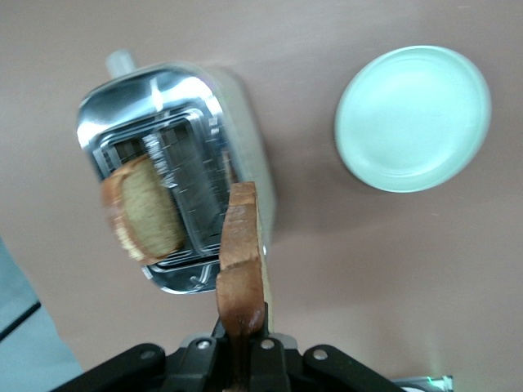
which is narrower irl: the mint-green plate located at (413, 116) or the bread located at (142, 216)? bread
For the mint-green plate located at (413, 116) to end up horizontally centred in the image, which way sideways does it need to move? left
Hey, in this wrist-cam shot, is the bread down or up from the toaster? down
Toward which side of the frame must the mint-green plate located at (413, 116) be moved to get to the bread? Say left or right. left
